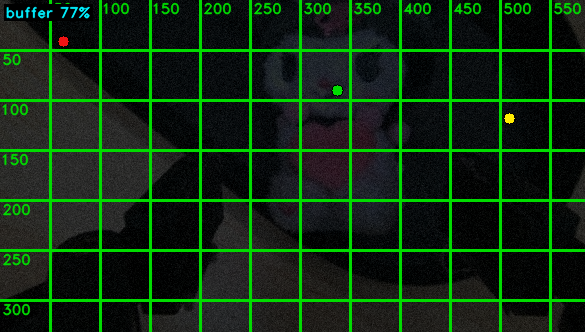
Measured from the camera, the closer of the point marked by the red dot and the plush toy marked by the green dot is the plush toy marked by the green dot.
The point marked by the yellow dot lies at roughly 16.8 cm from the camera.
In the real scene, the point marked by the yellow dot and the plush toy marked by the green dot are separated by 10.3 cm, point to point.
